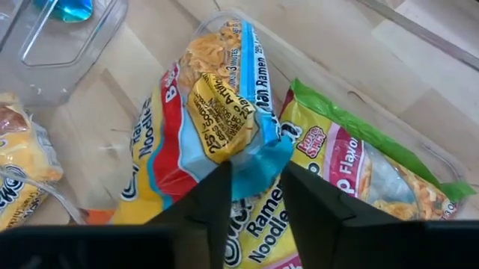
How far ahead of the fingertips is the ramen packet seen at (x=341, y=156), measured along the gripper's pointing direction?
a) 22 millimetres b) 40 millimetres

a

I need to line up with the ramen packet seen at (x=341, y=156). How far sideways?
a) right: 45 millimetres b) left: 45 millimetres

a

